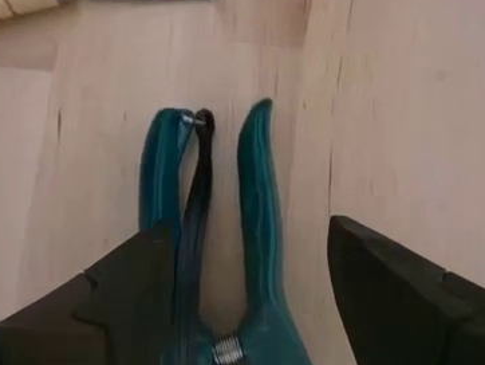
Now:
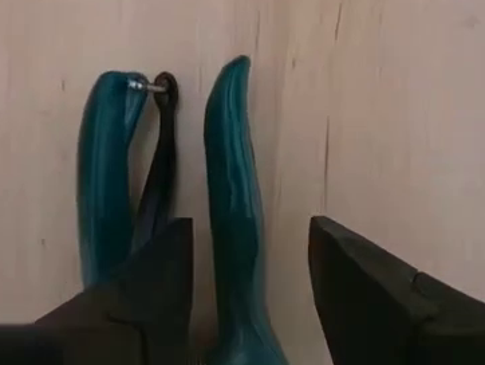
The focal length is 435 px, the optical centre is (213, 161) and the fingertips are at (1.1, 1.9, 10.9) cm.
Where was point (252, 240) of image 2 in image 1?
[274, 236]
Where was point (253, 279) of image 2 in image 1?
[271, 267]
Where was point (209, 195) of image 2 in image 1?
[240, 202]
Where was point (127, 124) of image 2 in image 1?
[179, 147]
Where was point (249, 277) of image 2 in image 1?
[268, 264]
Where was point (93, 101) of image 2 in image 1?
[154, 129]
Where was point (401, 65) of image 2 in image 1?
[388, 107]
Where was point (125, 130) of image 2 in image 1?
[178, 152]
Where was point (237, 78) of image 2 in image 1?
[264, 115]
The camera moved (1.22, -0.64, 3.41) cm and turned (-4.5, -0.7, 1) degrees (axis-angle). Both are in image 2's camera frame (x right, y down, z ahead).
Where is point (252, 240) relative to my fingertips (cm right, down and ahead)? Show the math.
Match in image 1: (274, 236)
Lens distortion: small
Corrected for the turn = (274, 236) rotated by (4.5, 0.7, -1) degrees = (280, 200)
Disparity in y = 200 - 240 = -40 px
Pixels from centre = 200 - 161 = 39 px
Depth = (focal length · move down - pixels from centre · move ahead) / disparity = (435 · (-0.64) - 39 · 3.41) / (-40) = (-278.4 - 132.99) / (-40) = -411.39 / (-40) = 10.3 cm
Right of the camera = (x - centre x) · depth / focal length = (252 - 213) · 10.3 / 435 = 0.9 cm
Down from the camera = (y - centre y) · depth / focal length = (240 - 161) · 10.3 / 435 = 1.9 cm
Offset = (right, down, depth) - fingertips = (0.9, 1.9, 10.3) - (1.1, 1.9, 10.9) = (-0.2, 0.0, -0.6) cm
Would the fingertips close on that exact spot? yes
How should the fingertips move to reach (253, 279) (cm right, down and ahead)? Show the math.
Match in image 1: (271, 267)
Lens distortion: small
Corrected for the turn = (271, 267) rotated by (4.5, 0.7, -1) degrees = (277, 231)
Disparity in y = 231 - 279 = -48 px
Pixels from centre = 231 - 161 = 70 px
Depth = (focal length · move down - pixels from centre · move ahead) / disparity = (435 · (-0.64) - 70 · 3.41) / (-48) = (-278.4 - 238.7) / (-48) = -517.1 / (-48) = 10.8 cm
Right of the camera = (x - centre x) · depth / focal length = (253 - 213) · 10.8 / 435 = 1.0 cm
Down from the camera = (y - centre y) · depth / focal length = (279 - 161) · 10.8 / 435 = 2.9 cm
Offset = (right, down, depth) - fingertips = (1.0, 2.9, 10.8) - (1.1, 1.9, 10.9) = (-0.1, 1.0, -0.1) cm
Would the fingertips close on that exact spot? yes
